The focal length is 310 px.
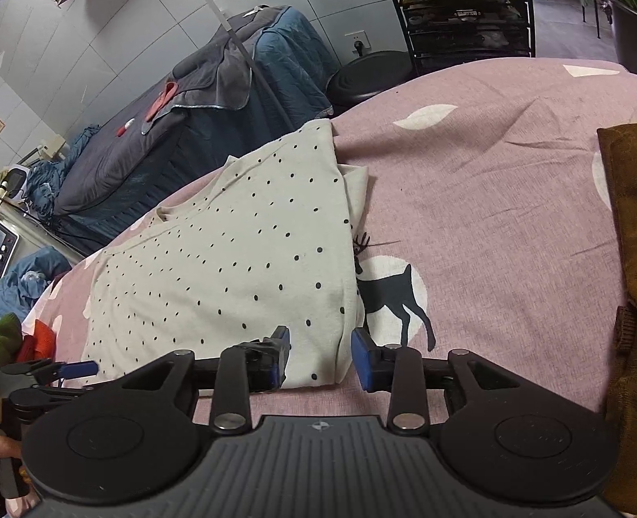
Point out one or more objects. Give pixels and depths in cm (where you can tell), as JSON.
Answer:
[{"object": "brown garment", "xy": [632, 252]}, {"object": "pink bed sheet", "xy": [504, 186], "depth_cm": 16.3}]

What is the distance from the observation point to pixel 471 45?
20.51 inches

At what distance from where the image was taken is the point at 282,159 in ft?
0.974

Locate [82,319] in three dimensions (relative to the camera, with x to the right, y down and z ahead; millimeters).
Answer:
(-430, 110, 420)

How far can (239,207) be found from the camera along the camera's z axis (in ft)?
1.048

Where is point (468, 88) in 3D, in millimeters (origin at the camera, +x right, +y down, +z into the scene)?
(134, -153, 217)

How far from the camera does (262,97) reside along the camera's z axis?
25.76 inches

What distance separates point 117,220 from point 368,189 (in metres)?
1.298

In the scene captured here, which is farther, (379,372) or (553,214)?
(553,214)

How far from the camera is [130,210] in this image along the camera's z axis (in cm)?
104.5

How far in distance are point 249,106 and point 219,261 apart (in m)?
0.531

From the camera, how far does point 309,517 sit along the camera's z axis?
0.033 meters

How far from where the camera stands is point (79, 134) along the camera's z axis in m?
1.445

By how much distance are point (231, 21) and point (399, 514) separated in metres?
1.134

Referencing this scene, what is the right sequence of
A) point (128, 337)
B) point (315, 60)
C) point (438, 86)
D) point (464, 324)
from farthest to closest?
point (315, 60)
point (128, 337)
point (438, 86)
point (464, 324)

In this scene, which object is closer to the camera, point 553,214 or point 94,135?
point 553,214

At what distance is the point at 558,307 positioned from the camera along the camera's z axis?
0.396 ft

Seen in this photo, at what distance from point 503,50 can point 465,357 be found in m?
0.771
